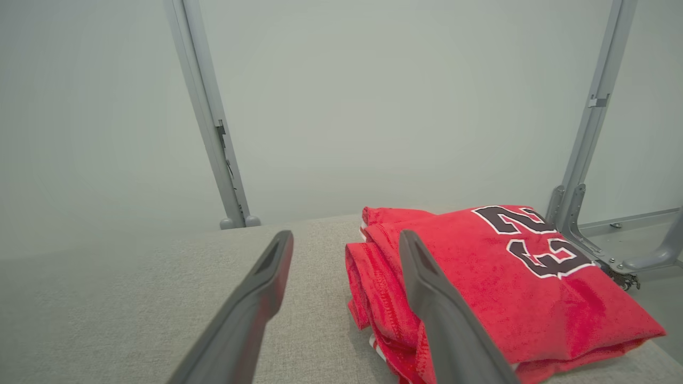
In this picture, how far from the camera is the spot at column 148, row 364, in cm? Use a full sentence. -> The spot at column 148, row 364 has a depth from the camera of 20.8 centimetres.
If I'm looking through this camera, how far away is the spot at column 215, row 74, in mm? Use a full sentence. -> The z-distance from the camera to the spot at column 215, row 74 is 605 millimetres.
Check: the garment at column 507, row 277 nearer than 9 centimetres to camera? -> No
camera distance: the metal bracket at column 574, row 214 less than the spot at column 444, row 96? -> No
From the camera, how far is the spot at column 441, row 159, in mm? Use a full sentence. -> From where the picture was taken, the spot at column 441, row 159 is about 734 millimetres away.
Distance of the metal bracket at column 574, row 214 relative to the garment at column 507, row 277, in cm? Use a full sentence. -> Measured in 3D, the distance from the garment at column 507, row 277 to the metal bracket at column 574, row 214 is 84.9 centimetres.
